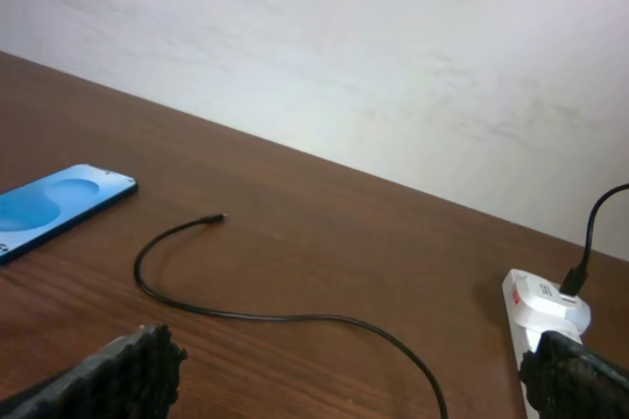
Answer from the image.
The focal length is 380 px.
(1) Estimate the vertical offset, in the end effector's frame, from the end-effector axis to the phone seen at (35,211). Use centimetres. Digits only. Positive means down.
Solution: 7.1
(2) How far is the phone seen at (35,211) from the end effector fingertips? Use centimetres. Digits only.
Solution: 37.9
